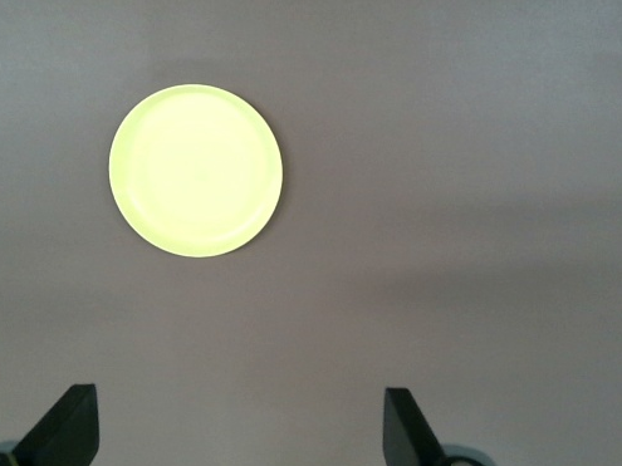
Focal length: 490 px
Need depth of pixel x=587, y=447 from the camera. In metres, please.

0.635 m.

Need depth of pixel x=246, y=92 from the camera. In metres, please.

0.509 m.

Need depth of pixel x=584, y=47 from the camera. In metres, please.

0.520 m.

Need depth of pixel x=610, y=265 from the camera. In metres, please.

0.579 m.

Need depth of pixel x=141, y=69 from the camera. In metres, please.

0.496 m.

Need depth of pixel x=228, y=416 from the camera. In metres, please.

0.596 m.

